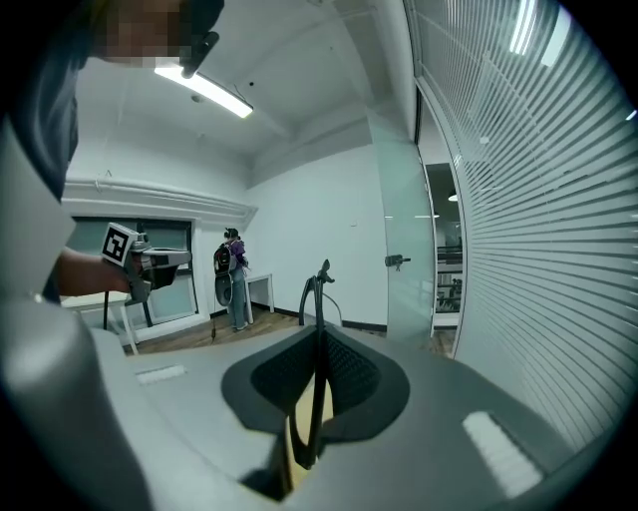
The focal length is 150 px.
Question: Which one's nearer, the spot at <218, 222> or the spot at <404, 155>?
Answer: the spot at <404, 155>

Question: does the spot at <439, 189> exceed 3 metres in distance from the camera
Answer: no

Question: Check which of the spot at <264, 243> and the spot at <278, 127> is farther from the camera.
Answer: the spot at <264, 243>

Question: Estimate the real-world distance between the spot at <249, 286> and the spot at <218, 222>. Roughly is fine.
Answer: approximately 1.5 metres

